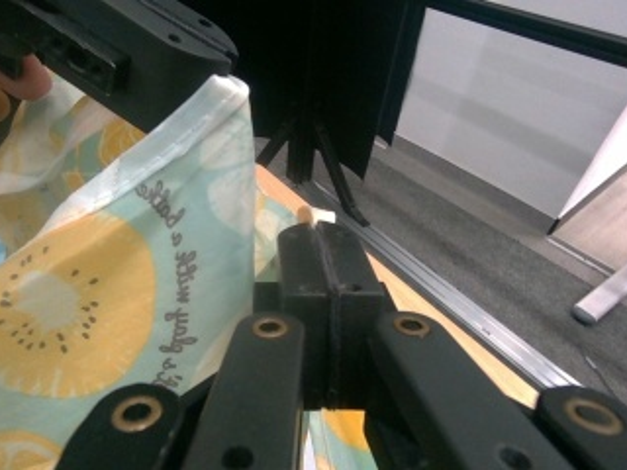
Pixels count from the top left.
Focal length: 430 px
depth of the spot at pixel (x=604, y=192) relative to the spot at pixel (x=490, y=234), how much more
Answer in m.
Roughly 0.26 m

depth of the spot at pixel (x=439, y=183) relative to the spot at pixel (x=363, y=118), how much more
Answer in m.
Roughly 0.36 m

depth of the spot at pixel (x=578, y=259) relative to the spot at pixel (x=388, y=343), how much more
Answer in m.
Roughly 1.49 m

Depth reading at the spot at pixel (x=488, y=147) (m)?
Roughly 1.67 m

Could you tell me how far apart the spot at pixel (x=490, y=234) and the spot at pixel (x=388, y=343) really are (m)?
Roughly 1.67 m

